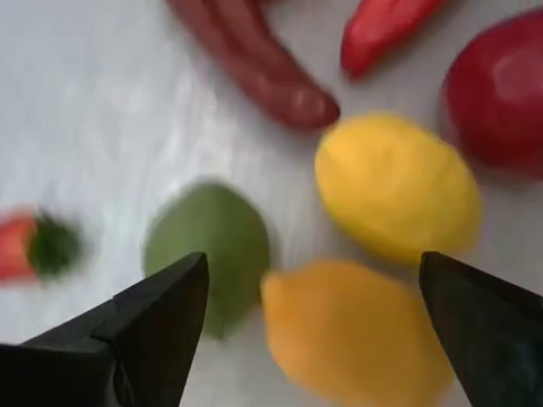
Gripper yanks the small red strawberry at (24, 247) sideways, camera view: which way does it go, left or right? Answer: right
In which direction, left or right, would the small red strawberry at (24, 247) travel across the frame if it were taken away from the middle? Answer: left
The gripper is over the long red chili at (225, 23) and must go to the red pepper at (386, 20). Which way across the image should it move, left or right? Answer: right
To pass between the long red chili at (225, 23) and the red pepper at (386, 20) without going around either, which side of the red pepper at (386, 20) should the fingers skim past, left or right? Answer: left
